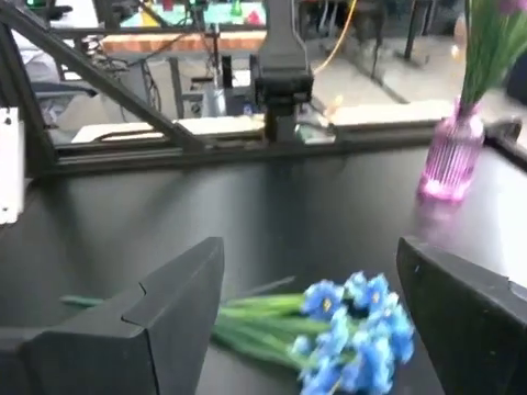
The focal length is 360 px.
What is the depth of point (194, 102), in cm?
285.3
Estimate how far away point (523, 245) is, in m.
0.403
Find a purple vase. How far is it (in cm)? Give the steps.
Position in the image: (457, 143)
Edges: (441, 199), (466, 110)
Size in pixels = sqrt((466 - 441)^2 + (199 - 110)^2) = 92 px
Actual size ≈ 11.8 cm
Distance from the camera = focal length * actual size / size in pixels = 360 * 11.8 / 92 = 46.2 cm
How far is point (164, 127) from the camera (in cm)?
52.3
